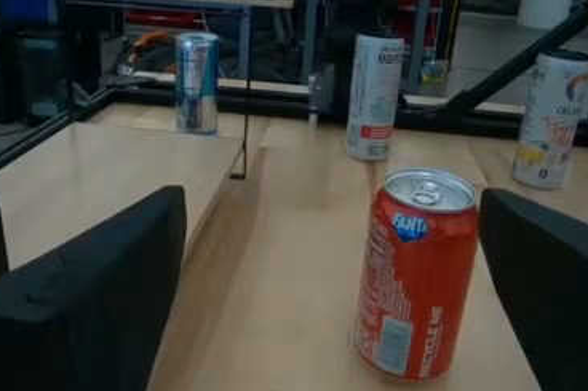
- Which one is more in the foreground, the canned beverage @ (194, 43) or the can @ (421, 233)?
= can
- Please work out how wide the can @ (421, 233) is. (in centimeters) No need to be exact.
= 6
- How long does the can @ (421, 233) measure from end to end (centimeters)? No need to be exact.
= 13
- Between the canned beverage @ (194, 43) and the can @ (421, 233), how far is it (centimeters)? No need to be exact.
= 43
